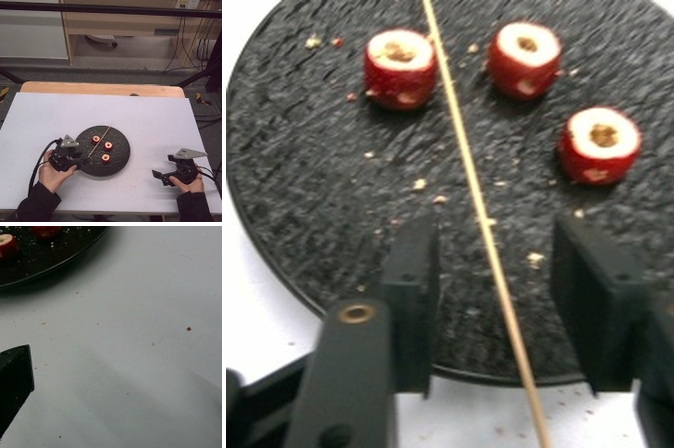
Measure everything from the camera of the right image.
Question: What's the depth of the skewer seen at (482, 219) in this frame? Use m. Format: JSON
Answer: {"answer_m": 0.148}

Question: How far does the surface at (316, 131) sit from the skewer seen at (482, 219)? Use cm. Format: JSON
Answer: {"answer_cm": 7.1}

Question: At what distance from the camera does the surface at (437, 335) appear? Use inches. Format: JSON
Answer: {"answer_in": 4.7}

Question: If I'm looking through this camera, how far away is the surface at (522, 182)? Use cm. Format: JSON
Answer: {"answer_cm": 15.9}

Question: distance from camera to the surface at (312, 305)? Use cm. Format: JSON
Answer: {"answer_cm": 11.7}

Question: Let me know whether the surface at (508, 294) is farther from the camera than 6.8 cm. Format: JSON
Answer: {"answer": true}

